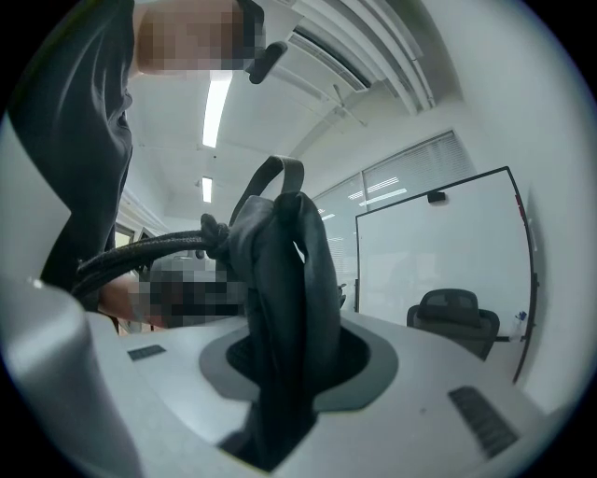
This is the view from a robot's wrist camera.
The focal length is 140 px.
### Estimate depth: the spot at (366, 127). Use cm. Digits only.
148.8

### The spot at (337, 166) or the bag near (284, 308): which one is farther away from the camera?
spot at (337, 166)

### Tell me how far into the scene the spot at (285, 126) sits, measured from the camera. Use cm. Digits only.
198.0

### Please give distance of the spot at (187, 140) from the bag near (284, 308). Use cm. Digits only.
321.4

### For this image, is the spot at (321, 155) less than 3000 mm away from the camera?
Yep.

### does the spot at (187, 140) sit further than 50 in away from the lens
Yep.

